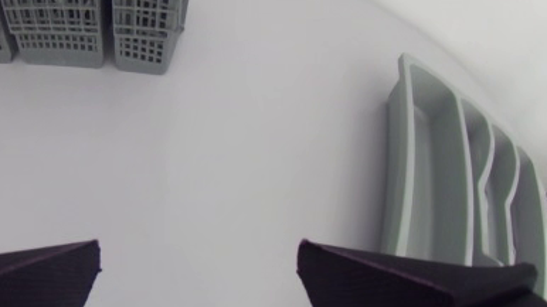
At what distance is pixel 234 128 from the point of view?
27.5 centimetres

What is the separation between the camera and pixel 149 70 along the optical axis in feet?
0.887

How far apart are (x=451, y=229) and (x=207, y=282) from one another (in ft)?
0.734

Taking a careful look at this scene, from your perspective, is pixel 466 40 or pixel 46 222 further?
pixel 466 40

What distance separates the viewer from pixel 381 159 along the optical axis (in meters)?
0.319

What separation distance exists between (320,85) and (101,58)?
226 mm

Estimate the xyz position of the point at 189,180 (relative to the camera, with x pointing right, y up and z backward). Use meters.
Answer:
(-0.063, -0.020, -0.234)

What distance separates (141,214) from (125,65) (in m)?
0.142

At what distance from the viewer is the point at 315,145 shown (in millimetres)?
297

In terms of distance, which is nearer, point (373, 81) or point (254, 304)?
point (254, 304)

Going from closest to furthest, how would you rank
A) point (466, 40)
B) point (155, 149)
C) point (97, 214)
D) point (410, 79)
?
point (97, 214), point (155, 149), point (410, 79), point (466, 40)

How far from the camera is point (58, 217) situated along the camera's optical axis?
182 mm

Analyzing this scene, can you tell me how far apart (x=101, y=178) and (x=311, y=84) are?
0.232 metres

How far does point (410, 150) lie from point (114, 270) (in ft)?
0.810

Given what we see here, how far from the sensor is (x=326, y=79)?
0.356 m

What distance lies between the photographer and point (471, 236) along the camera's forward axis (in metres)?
0.244

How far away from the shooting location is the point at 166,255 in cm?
19.9

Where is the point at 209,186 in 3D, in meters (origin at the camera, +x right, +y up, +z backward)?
(-0.048, -0.024, -0.237)

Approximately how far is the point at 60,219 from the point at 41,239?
0.020m

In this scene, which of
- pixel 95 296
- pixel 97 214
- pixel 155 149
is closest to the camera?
pixel 95 296

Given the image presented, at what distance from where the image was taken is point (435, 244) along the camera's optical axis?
276 millimetres

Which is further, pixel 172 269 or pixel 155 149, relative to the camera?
pixel 155 149

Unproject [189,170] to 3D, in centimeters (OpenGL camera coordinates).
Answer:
(-6.4, -1.3, -23.9)
